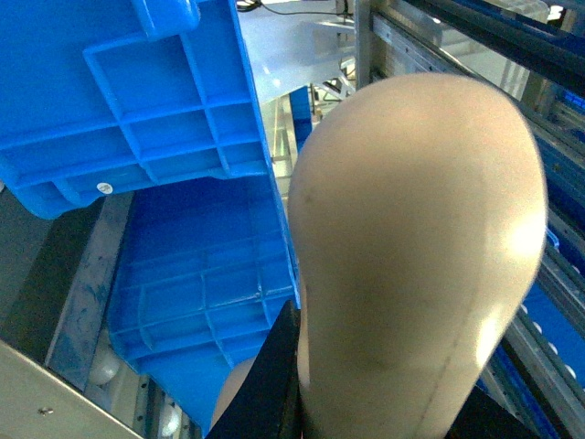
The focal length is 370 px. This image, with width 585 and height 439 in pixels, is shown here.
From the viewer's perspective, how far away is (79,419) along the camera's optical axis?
0.252 meters

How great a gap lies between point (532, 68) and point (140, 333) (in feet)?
1.918

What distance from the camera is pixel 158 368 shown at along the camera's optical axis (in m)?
0.350

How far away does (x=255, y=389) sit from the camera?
6.8 centimetres

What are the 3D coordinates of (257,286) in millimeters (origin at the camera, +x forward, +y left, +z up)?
(336, 41, -53)

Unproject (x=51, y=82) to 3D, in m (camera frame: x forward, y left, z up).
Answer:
(0.206, 0.142, 0.083)

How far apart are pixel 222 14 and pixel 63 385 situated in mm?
234

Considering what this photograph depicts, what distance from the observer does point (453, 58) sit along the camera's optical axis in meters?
0.706

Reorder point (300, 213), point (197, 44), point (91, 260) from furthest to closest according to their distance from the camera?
point (91, 260), point (197, 44), point (300, 213)

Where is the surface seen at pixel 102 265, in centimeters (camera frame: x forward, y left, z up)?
(30.8, 16.8, -3.2)

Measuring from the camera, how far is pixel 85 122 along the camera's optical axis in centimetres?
21.5

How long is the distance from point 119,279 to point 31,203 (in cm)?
14.9

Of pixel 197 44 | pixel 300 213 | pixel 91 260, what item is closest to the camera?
pixel 300 213

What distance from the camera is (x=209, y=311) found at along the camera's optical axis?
321 millimetres

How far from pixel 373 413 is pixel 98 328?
0.287 metres

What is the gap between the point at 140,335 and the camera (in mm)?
323

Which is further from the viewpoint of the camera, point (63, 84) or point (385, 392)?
point (63, 84)

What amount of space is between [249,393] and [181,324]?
11.30 inches

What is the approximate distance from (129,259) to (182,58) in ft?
0.791

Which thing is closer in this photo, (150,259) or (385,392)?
(385,392)

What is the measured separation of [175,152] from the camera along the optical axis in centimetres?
22.9

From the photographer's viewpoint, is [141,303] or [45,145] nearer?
[45,145]

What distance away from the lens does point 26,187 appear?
208 mm
